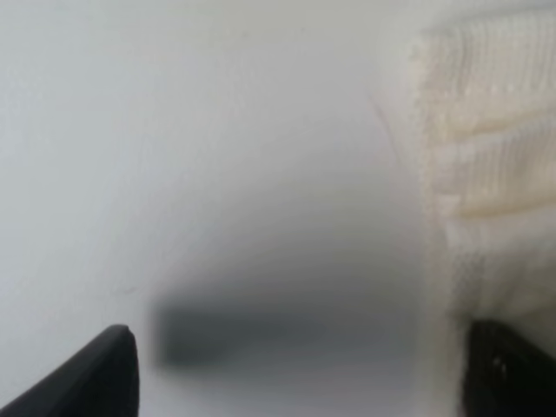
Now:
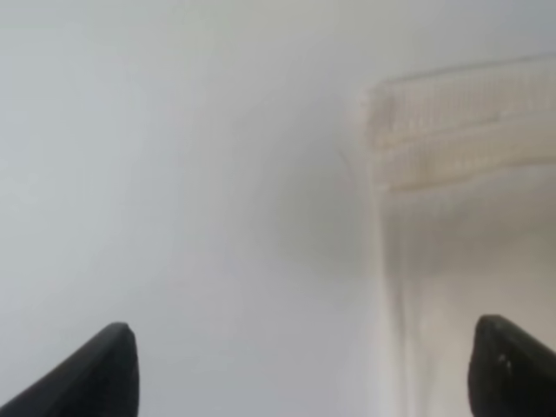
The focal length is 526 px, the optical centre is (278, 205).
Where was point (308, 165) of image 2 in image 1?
[320, 115]
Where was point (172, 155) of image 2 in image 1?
[98, 80]
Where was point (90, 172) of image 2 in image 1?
out of view
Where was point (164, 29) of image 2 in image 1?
out of view
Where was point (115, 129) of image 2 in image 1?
[6, 31]
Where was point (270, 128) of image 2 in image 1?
[261, 46]
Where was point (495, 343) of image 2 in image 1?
on the gripper
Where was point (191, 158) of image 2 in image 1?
[129, 89]
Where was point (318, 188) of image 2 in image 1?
[333, 155]
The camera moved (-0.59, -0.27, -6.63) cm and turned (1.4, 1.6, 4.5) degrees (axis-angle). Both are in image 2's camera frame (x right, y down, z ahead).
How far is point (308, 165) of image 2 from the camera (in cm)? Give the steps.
Same point in image 1: (320, 115)
Lens distortion: small
Corrected for the turn = (320, 115) rotated by (-1.4, -1.6, -4.5) degrees = (298, 126)
Disparity in y = 126 - 165 = -39 px
Pixels from centre = 126 - 205 = -79 px
Depth = (focal length * move down - pixels from centre * move ahead) / disparity = (526 * (-0.27) - (-79) * (-6.63)) / (-39) = (-142.02 - 523.77) / (-39) = -665.79 / (-39) = 17.1 cm
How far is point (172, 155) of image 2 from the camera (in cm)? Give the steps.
Same point in image 1: (98, 80)
Lens distortion: small
Corrected for the turn = (98, 80) rotated by (-1.4, -1.6, -4.5) degrees = (74, 107)
Disparity in x = 74 - 172 = -98 px
Pixels from centre = 74 - 278 = -204 px
Depth = (focal length * move right - pixels from centre * move ahead) / disparity = (526 * (-0.59) - (-204) * (-6.63)) / (-98) = (-310.34 - 1352.52) / (-98) = -1662.86 / (-98) = 17.0 cm
